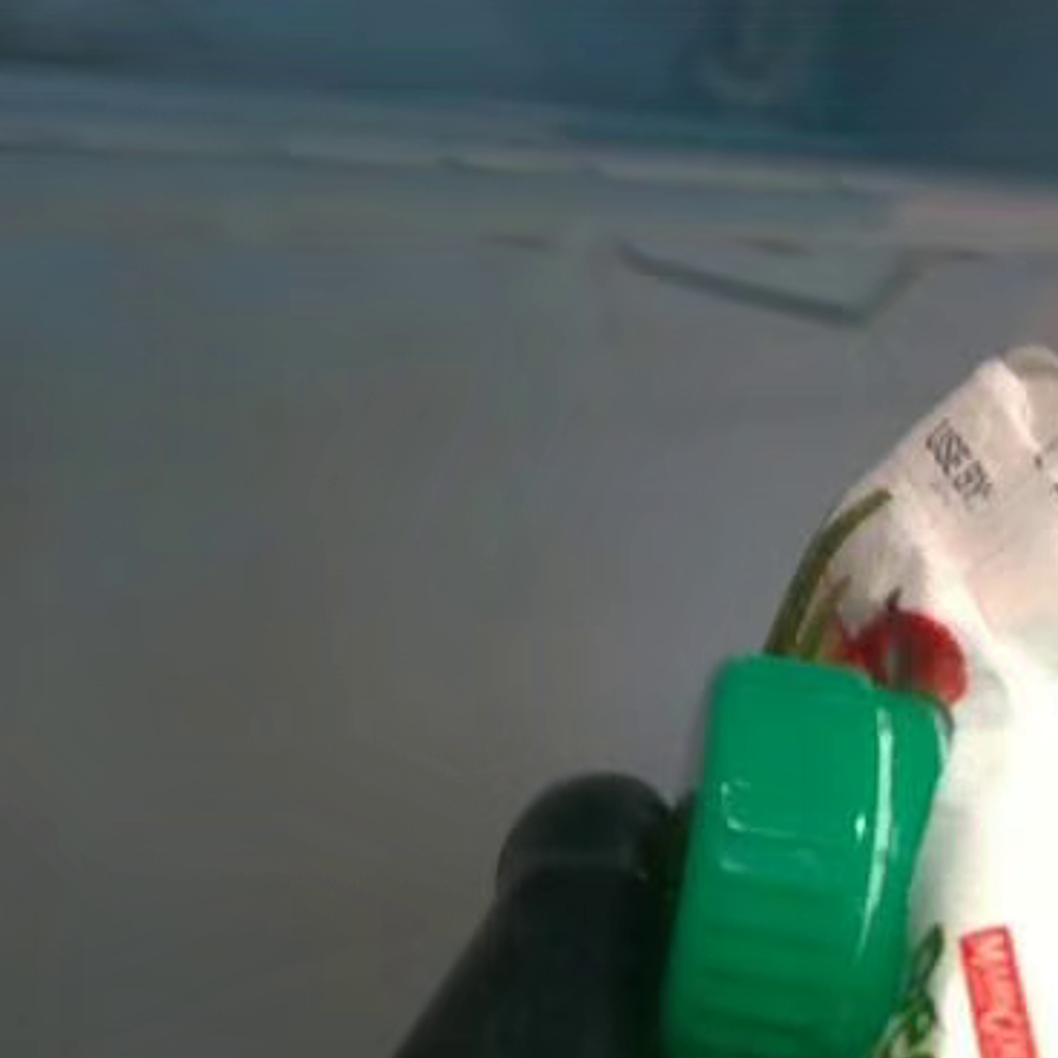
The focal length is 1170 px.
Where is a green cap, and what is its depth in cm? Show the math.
Location: (820, 763)
Opposite edges: (685, 871), (907, 905)
Apparent size = √((907 - 685)² + (905 - 871)²) = 225 px
Actual size ≈ 1.3 cm
Distance from the camera = focal length × actual size / apparent size = 1170 × 1.3 / 225 = 6.8 cm
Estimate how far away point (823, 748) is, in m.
0.07
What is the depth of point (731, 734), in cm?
6.8
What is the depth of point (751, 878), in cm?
6.6
